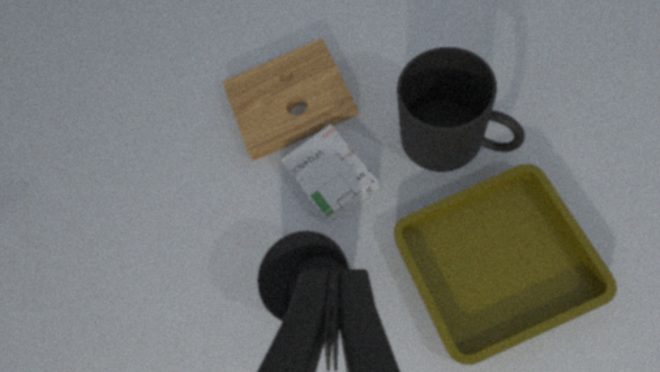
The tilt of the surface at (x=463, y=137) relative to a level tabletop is 90 degrees.
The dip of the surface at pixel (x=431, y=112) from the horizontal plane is 0 degrees.
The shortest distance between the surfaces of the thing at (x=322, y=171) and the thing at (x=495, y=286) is 5 cm.
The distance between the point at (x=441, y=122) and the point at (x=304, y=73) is 17 cm.
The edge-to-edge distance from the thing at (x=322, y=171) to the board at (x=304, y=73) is 1 cm.
